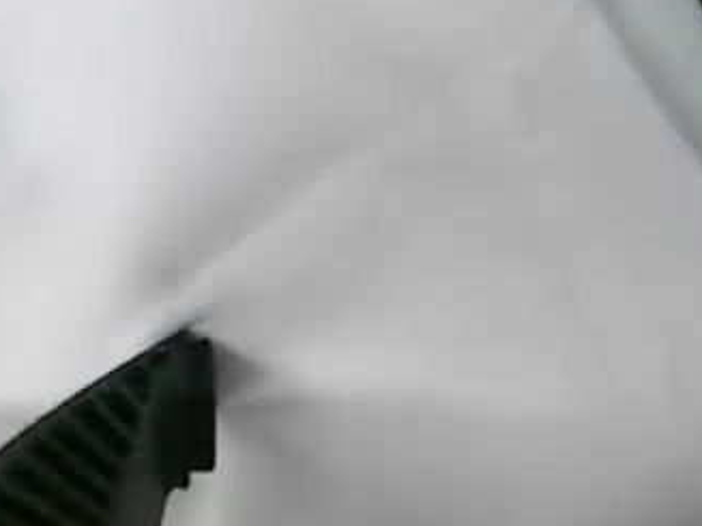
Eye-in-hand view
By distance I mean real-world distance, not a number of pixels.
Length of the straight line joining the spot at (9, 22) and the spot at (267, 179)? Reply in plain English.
The spot at (267, 179) lies at a distance from the spot at (9, 22) of about 37 mm.
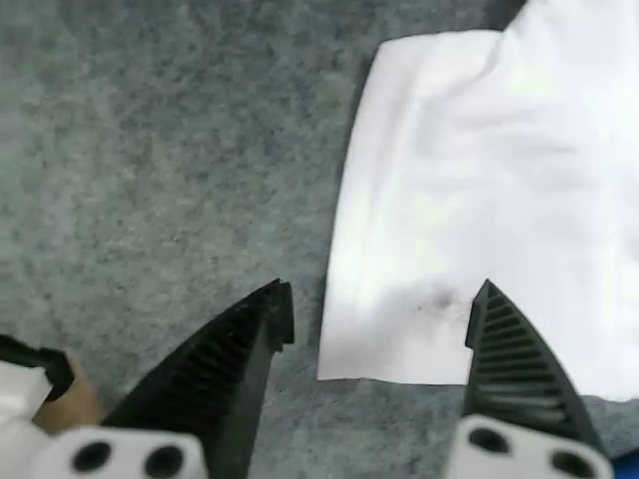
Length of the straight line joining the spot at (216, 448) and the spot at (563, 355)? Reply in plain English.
The spot at (563, 355) lies at a distance from the spot at (216, 448) of about 145 mm.
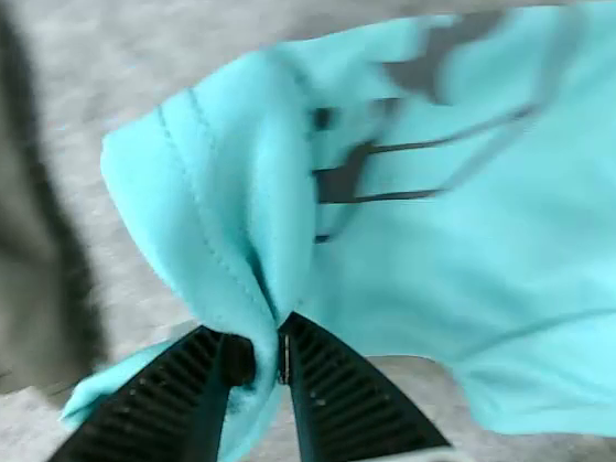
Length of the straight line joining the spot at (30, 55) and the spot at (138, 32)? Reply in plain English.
The spot at (138, 32) lies at a distance from the spot at (30, 55) of about 42 mm.
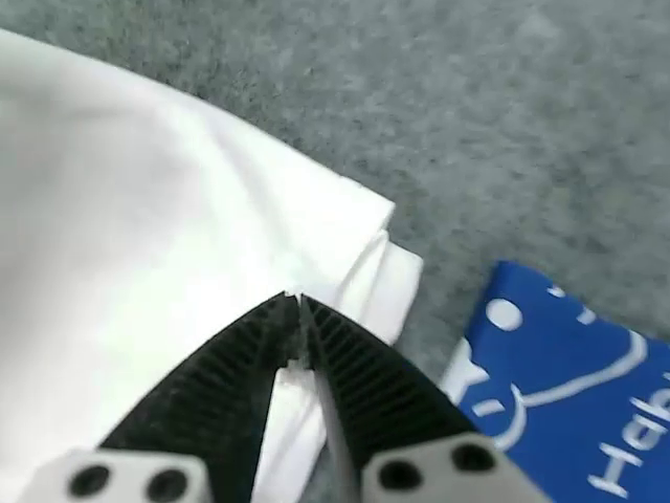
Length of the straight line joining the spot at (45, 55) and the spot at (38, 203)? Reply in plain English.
The spot at (38, 203) lies at a distance from the spot at (45, 55) of about 47 mm.
